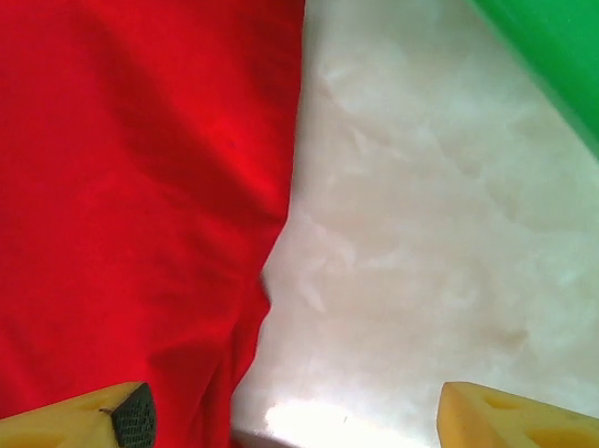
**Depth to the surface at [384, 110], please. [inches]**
7.1 in

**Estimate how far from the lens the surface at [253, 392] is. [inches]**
8.4 in

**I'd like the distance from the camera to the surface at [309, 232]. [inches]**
7.7 in

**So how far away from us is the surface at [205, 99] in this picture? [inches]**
6.8 in

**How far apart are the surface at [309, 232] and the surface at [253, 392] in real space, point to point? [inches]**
3.4 in

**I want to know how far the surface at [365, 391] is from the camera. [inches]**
7.8 in

